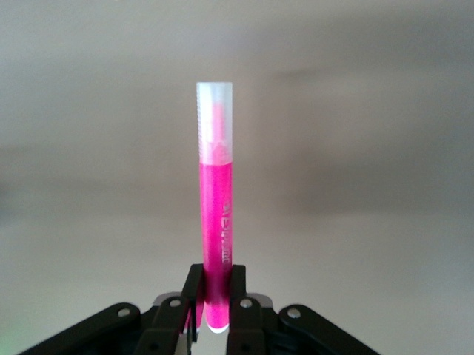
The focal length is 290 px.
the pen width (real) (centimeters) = 1.5
